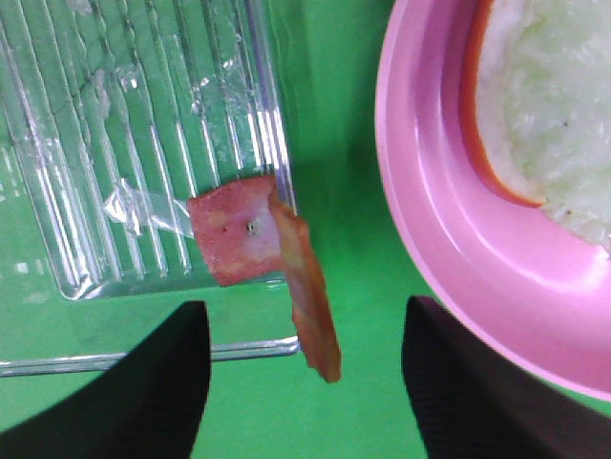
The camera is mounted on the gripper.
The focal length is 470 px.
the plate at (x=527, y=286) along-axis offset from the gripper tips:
2.3 in
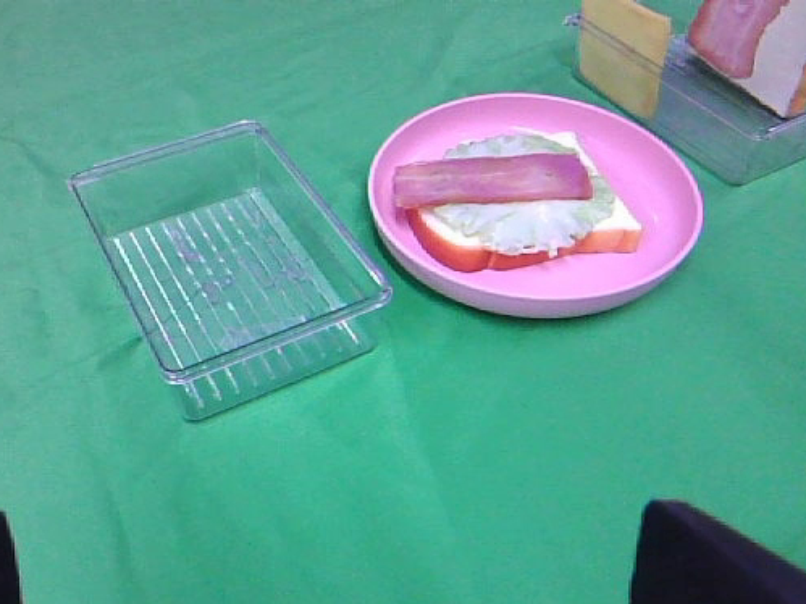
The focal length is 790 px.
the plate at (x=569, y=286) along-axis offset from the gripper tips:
14.6 in
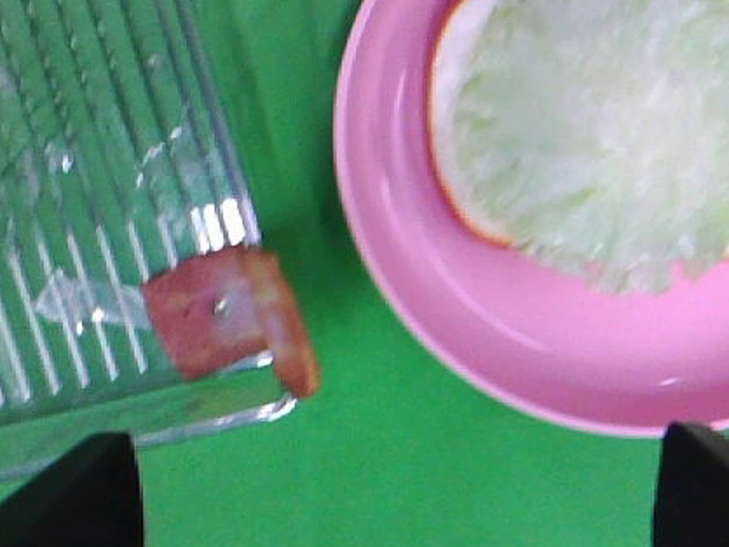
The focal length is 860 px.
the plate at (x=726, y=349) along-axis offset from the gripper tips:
7.1 in
